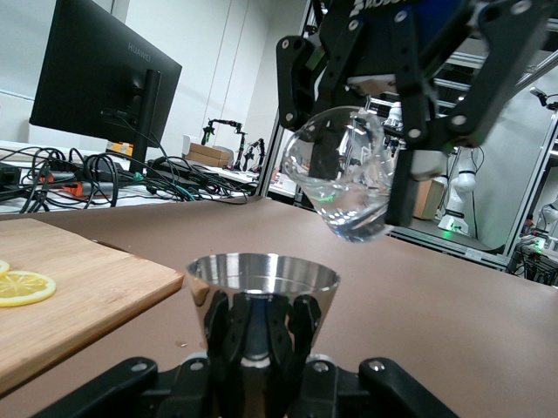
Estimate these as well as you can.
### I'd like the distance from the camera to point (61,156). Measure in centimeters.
Somewhere near 76.6 cm.

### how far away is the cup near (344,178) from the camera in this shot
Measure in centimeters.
Its depth is about 19.4 cm.

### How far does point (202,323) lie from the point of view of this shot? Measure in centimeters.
Estimated at 9.1 cm.

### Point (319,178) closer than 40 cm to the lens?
yep

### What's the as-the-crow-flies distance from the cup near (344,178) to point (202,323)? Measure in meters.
Around 0.128 m.

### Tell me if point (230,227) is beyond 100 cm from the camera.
nope

